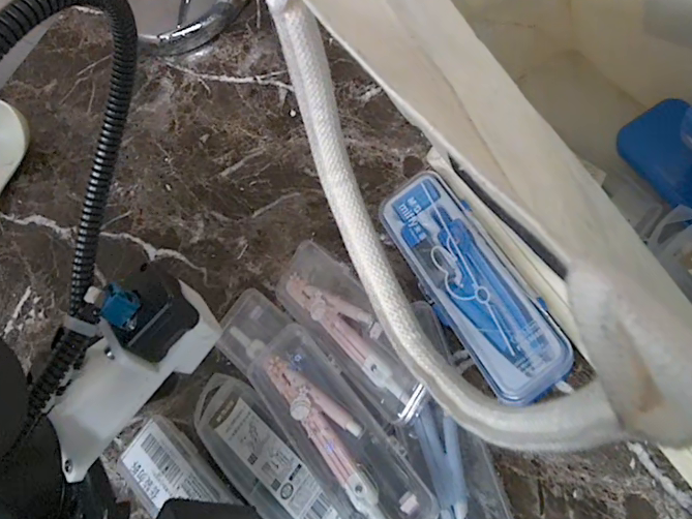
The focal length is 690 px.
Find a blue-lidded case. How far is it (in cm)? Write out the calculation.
Pixel: (517, 344)
Edges: (439, 315), (509, 264)
Apparent size = sqrt((509 - 439)^2 + (315 - 264)^2) = 87 px
Physical size ≈ 5.2 cm
Distance = focal length * physical size / apparent size = 690 * 5.2 / 87 = 41.2 cm
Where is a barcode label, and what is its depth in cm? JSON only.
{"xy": [276, 465], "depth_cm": 41.4}
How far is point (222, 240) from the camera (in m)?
0.535
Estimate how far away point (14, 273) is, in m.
0.598
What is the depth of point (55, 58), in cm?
73.4
